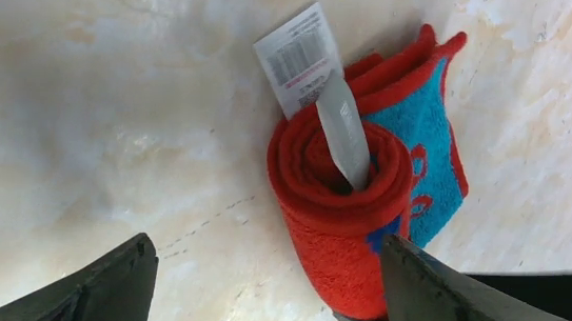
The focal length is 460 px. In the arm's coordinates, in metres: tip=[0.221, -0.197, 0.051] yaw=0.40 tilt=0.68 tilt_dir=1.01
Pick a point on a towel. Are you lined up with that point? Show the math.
Towel: pixel (338, 219)
Where the gripper would land, going straight down: (208, 193)
Gap right in the picture: about 0.030 m
Gap up in the picture: about 0.001 m
Picture right, in the arm's axes = (cos(yaw), sin(yaw)) = (cos(0.40), sin(0.40)) = (0.921, 0.389)
Picture up, in the arm's axes = (-sin(yaw), cos(yaw)) = (-0.389, 0.921)
Move = gap right * picture right + gap up * picture up = 0.030 * (0.921, 0.389) + 0.001 * (-0.389, 0.921) = (0.027, 0.013) m
Goal = tip + move = (0.221, -0.197) + (0.027, 0.013) = (0.248, -0.184) m
Distance to move = sqrt(0.027^2 + 0.013^2) = 0.030 m
Lined up (within 0.02 m)? 0.030 >= 0.02, so no
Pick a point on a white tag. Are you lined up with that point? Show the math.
White tag: pixel (297, 53)
Where the gripper would land, going straight down: (208, 193)
Gap right in the picture: about 0.039 m
Gap up in the picture: about 0.051 m
Picture right, in the arm's axes = (cos(yaw), sin(yaw)) = (cos(0.40), sin(0.40)) = (0.921, 0.389)
Picture up, in the arm's axes = (-sin(yaw), cos(yaw)) = (-0.389, 0.921)
Move = gap right * picture right + gap up * picture up = 0.039 * (0.921, 0.389) + 0.051 * (-0.389, 0.921) = (0.016, 0.062) m
Goal = tip + move = (0.221, -0.197) + (0.016, 0.062) = (0.237, -0.135) m
Distance to move = sqrt(0.016^2 + 0.062^2) = 0.064 m
Lined up (within 0.02 m)? 0.064 >= 0.02, so no
